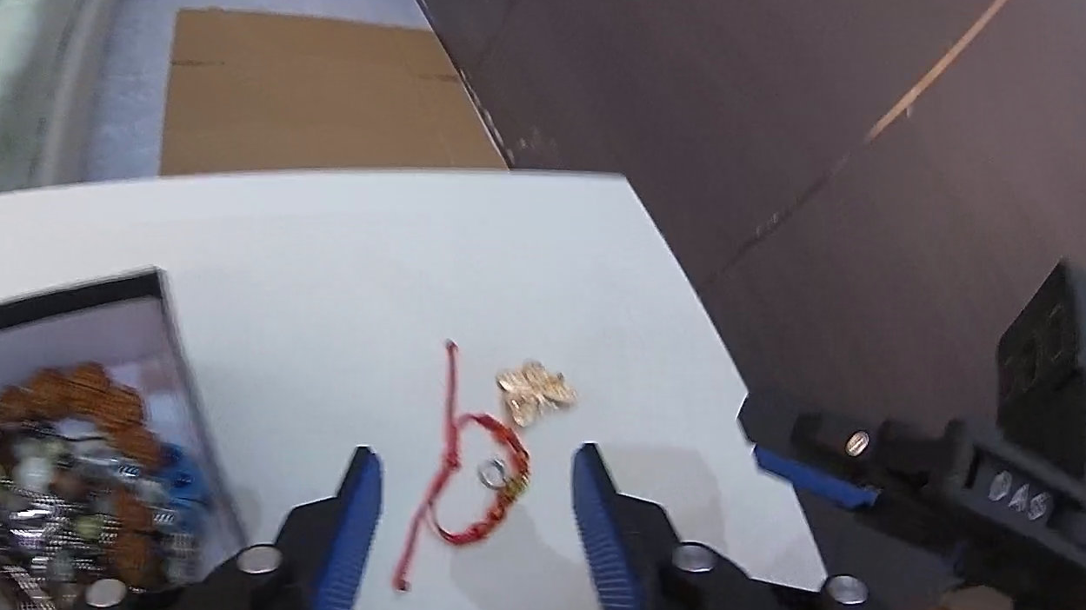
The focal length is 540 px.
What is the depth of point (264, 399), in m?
0.205
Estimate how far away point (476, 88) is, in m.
1.172
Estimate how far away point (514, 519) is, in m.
0.225
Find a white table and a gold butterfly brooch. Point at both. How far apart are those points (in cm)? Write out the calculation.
White table: at (317, 289), depth ~ 24.2 cm
Gold butterfly brooch: at (536, 389), depth ~ 26.4 cm
Difference across the image ~ 11.5 cm
Depth difference = 26.4 - 24.2 = 2.2 cm
Distance = sqrt(difference across the image**2 + depth difference**2) = sqrt(11.5**2 + 2.2**2) = 11.7 cm
